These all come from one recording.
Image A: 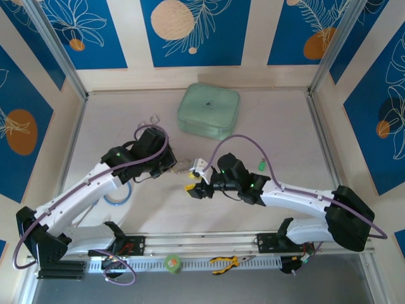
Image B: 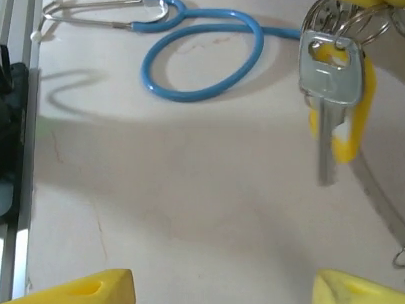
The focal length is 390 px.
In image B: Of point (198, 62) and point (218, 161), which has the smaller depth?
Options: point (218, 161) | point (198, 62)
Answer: point (218, 161)
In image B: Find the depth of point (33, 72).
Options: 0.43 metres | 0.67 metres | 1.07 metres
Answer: 0.43 metres
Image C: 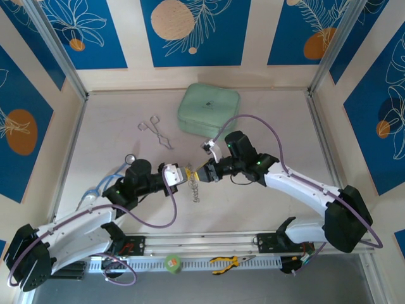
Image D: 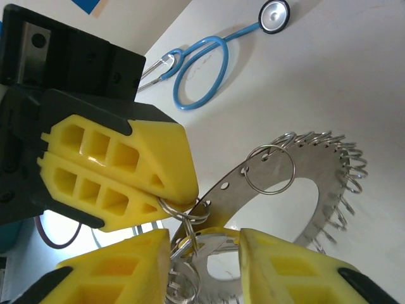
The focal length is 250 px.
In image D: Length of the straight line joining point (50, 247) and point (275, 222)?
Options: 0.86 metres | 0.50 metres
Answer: 0.50 metres
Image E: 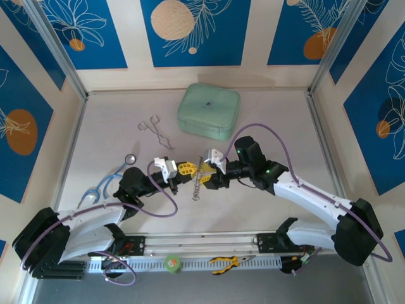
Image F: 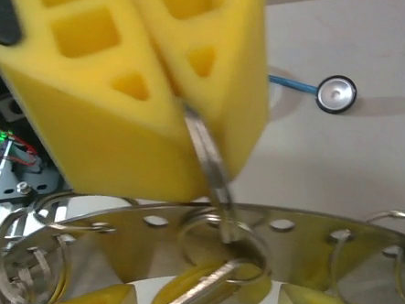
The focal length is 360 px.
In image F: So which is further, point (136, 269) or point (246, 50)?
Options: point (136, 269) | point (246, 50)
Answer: point (136, 269)
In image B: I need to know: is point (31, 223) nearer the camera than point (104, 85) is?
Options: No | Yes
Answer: Yes
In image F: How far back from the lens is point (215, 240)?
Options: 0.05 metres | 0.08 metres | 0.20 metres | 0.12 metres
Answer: 0.08 metres
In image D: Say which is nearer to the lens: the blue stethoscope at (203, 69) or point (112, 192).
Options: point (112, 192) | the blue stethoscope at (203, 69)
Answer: point (112, 192)
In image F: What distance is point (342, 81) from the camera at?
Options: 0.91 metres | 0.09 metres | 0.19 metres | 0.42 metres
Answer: 0.42 metres
